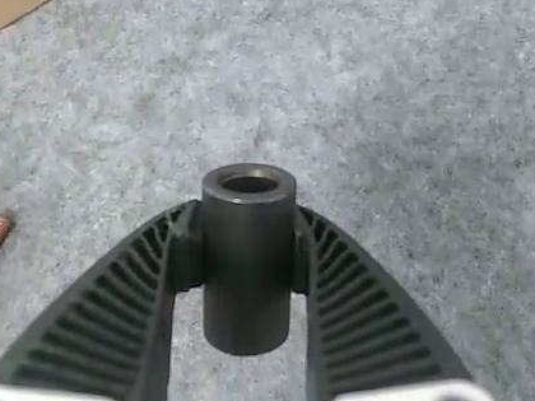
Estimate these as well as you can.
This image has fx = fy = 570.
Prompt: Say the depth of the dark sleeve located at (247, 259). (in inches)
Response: 4.7 inches

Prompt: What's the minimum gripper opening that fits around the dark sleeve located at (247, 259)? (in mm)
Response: 19 millimetres

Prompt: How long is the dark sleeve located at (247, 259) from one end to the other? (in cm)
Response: 4.2 centimetres

